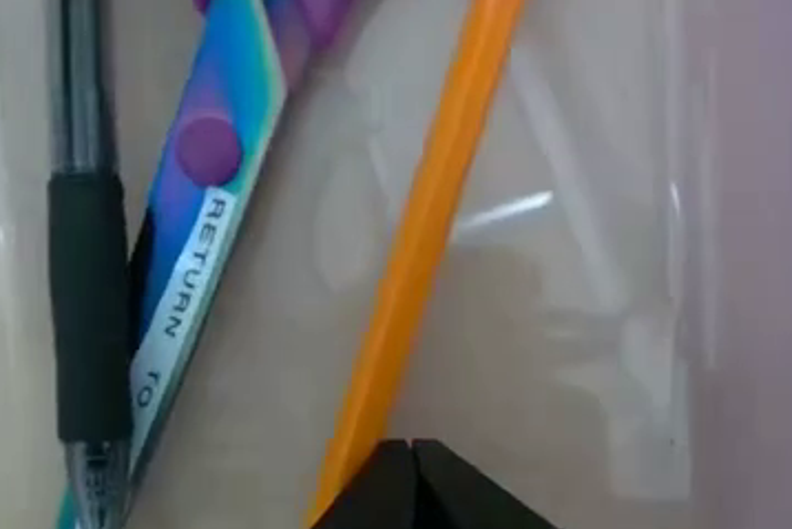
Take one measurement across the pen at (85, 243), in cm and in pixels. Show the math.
True size ~ 1.1 cm
Edge pixels: (50, 245), (127, 241)
Size in pixels = sqrt((127 - 50)**2 + (245 - 241)**2) = 77 px
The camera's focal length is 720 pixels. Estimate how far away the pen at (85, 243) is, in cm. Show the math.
Depth = focal length * true size / size in pixels = 720 * 1.1 / 77 = 10.3 cm
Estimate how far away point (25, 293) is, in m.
0.120
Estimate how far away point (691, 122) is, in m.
0.101
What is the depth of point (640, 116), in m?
0.101
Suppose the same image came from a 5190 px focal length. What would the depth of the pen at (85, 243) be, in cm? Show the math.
Depth = focal length * true size / size in pixels = 5190 * 1.1 / 77 = 74.1 cm
